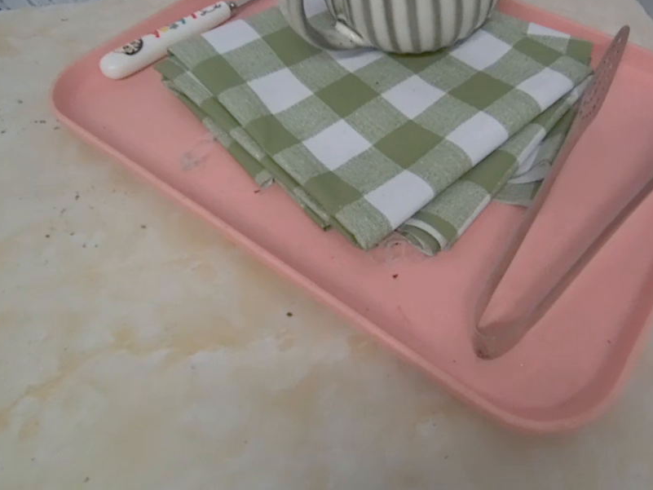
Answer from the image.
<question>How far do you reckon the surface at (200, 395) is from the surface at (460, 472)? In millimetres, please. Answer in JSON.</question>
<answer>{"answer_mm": 94}</answer>
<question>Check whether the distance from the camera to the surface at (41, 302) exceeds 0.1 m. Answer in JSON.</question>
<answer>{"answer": true}</answer>
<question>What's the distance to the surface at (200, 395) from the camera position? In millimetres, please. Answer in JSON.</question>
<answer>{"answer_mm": 205}</answer>
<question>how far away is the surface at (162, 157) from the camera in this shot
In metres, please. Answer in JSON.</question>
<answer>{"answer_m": 0.269}</answer>
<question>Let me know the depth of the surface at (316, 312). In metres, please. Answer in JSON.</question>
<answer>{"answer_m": 0.217}</answer>
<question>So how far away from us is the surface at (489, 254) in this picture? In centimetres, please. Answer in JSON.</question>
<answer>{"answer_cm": 21.4}</answer>
